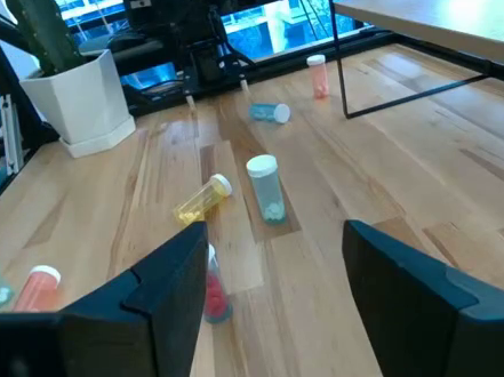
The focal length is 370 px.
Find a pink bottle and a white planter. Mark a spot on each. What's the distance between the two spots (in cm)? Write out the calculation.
Pink bottle: pixel (316, 61), depth ~ 58.1 cm
White planter: pixel (77, 97), depth ~ 55.5 cm
Gap in the image plane ~ 36.9 cm
Depth gap = 58.1 - 55.5 = 2.6 cm
Distance = sqrt(gap in the image plane**2 + depth gap**2) = sqrt(36.9**2 + 2.6**2) = 37.0 cm
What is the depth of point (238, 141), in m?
0.511
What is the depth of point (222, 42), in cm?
69.4
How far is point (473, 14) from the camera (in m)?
0.248
